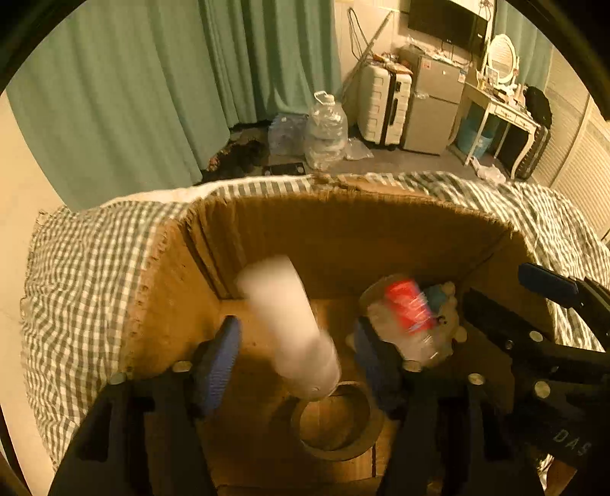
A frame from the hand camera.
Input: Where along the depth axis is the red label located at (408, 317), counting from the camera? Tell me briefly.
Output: 17.7 cm.
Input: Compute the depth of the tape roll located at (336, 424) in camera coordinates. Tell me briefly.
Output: 18.2 cm, roughly.
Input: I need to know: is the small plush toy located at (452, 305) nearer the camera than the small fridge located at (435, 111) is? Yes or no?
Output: Yes.
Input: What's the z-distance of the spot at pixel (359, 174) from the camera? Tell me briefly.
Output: Roughly 134.5 cm from the viewpoint.
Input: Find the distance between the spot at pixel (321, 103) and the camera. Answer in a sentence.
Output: It's roughly 110.9 cm from the lens.
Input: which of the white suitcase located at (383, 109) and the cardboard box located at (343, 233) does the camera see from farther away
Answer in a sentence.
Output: The white suitcase is further away.
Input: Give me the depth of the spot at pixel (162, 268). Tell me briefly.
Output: Approximately 11.1 cm.
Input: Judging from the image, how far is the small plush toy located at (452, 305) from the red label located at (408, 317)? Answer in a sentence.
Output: The distance is about 6.6 cm.
